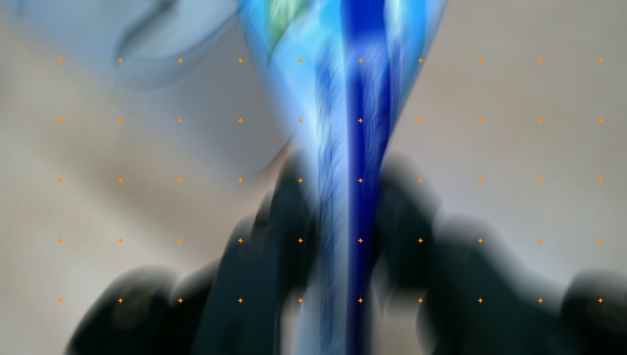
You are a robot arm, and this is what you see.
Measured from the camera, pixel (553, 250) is 7.1 inches away.
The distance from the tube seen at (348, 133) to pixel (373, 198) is 0.7 inches.
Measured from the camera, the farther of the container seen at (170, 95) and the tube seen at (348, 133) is the container.
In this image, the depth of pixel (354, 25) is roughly 2.7 inches.
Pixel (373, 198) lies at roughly 3.3 inches from the camera.
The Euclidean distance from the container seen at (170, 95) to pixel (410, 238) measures 4.1 inches.
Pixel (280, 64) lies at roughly 3.0 inches from the camera.
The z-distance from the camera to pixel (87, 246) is 8.4 inches.
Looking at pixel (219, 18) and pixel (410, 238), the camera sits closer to pixel (410, 238).
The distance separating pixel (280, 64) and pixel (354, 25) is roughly 0.7 inches.
